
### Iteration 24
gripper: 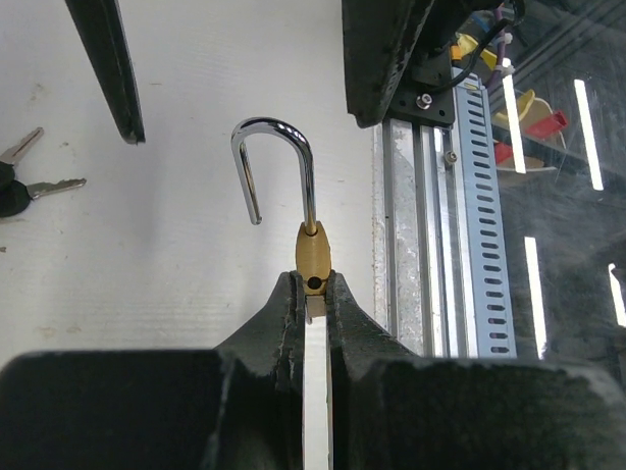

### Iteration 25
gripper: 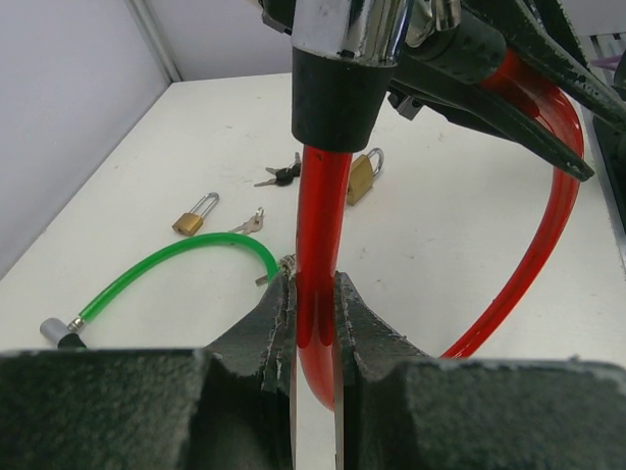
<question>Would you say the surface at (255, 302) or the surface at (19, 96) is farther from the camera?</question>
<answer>surface at (19, 96)</answer>
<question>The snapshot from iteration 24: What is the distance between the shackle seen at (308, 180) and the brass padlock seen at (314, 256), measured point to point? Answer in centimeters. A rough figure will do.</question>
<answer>3</answer>
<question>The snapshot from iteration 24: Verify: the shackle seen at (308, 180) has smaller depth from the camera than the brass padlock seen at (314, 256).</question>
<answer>Yes</answer>
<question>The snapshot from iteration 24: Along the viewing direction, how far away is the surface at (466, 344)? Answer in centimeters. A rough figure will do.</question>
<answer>31</answer>
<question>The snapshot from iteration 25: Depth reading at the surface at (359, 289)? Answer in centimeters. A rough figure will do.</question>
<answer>39</answer>
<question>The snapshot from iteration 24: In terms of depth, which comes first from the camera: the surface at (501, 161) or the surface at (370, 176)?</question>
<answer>surface at (370, 176)</answer>
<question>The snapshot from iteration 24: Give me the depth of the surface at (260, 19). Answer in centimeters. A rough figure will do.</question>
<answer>32</answer>
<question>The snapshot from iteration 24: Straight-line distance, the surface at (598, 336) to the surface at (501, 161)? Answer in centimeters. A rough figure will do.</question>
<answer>18</answer>
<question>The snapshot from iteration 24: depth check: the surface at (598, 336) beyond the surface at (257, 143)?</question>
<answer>Yes</answer>
